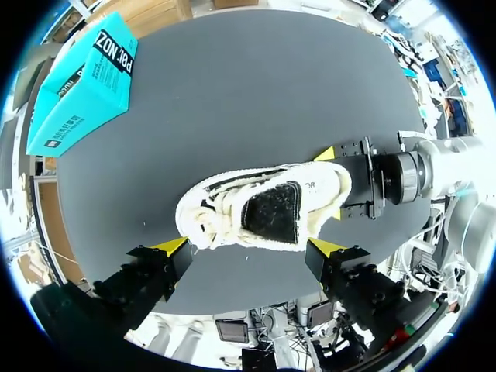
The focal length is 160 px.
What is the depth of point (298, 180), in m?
0.151
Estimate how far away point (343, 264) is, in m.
0.061
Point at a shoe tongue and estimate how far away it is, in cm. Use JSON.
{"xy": [271, 213], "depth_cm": 15.5}
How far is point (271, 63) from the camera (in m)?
0.248
